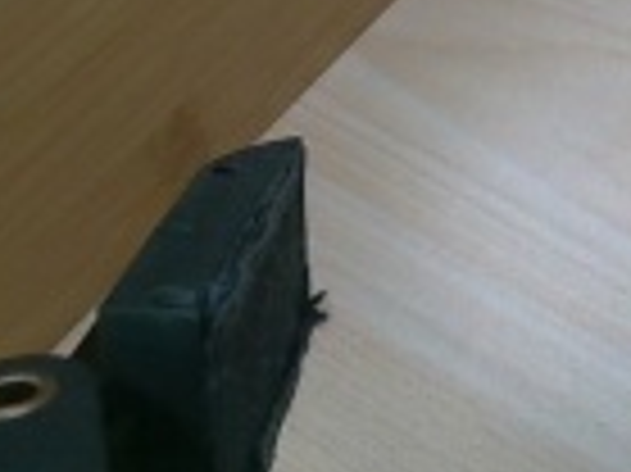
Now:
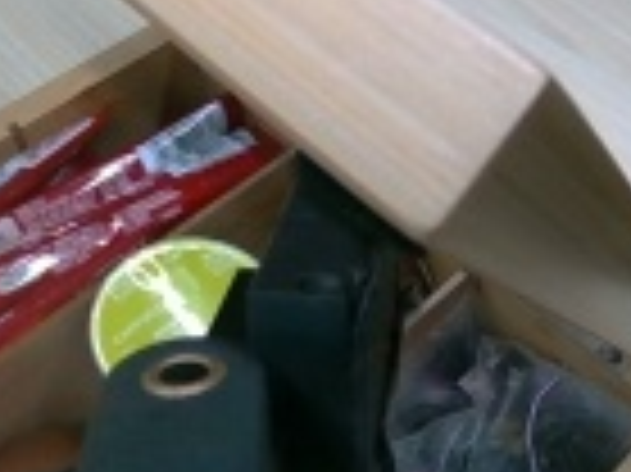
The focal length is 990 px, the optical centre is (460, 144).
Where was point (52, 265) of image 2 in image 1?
out of view
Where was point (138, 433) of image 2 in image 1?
on the gripper
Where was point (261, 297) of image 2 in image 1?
on the gripper
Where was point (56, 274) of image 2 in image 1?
out of view
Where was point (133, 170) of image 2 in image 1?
out of view
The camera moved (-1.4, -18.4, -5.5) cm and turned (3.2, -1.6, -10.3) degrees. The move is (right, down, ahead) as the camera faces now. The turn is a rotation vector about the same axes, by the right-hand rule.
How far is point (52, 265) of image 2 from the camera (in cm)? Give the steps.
Match in image 1: out of view, so can't triangulate
Estimated depth ≈ 28.0 cm
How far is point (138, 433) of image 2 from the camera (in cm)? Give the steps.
Match in image 1: it moves with the camera, so can't triangulate
Estimated depth ≈ 6.1 cm
